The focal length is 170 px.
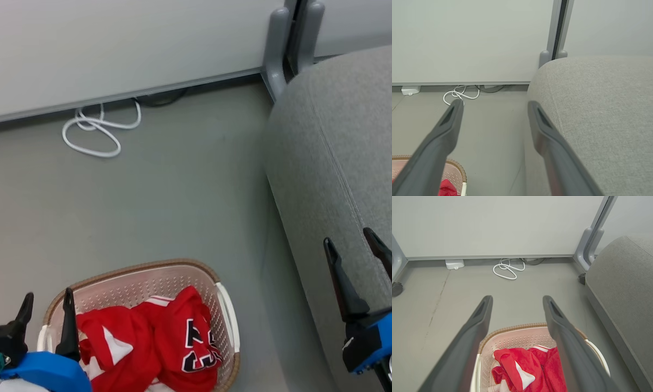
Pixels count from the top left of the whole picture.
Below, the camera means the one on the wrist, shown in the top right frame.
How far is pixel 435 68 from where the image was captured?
0.735 metres

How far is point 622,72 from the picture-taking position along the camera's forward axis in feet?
1.182

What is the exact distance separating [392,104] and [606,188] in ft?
3.103

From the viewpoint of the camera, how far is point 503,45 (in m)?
0.698

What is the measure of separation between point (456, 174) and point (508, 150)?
9.62 inches

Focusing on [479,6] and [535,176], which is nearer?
[535,176]

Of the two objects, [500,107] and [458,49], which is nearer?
[458,49]

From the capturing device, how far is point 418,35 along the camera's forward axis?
62.9cm

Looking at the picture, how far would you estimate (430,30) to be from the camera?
0.623 m

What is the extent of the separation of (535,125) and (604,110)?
0.736 ft

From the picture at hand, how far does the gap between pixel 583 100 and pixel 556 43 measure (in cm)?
48.7

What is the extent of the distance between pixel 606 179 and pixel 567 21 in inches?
23.72

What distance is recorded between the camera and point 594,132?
9.77 inches

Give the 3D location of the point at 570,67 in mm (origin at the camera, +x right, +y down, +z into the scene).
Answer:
(109, -70, 397)

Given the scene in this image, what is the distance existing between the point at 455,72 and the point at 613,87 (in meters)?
0.662

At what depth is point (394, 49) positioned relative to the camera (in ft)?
2.141

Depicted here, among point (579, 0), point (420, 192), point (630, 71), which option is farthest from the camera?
point (579, 0)

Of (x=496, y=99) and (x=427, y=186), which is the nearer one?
(x=427, y=186)

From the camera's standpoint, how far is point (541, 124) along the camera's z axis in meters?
0.086

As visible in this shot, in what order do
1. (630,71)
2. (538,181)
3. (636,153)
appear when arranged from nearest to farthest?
(636,153) < (538,181) < (630,71)

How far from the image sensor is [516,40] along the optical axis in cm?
68.6

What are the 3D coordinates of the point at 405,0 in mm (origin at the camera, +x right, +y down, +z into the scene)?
(-438, -370, 542)

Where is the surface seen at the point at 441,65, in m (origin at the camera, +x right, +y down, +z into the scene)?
(-0.384, -0.156, 0.727)
